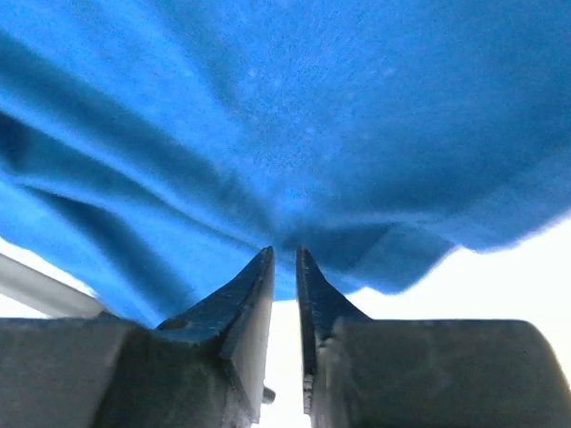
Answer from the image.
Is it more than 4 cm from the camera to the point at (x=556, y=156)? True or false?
true
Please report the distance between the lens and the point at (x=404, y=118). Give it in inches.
4.3
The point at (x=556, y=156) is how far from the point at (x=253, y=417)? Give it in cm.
10.7
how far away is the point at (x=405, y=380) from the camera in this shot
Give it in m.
0.030
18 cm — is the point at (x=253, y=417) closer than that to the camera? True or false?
true
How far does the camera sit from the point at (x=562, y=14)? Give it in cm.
7.7
